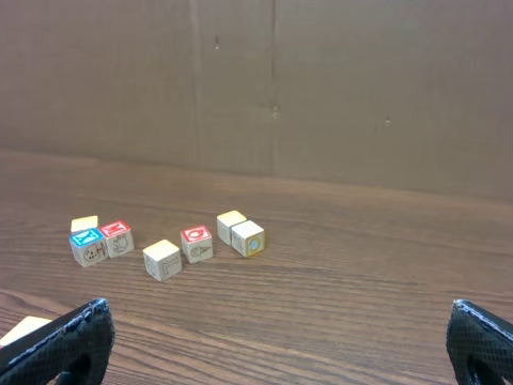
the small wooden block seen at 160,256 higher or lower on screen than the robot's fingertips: higher
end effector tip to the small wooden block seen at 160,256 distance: 0.312 m
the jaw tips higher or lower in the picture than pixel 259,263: lower
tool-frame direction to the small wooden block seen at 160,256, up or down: down
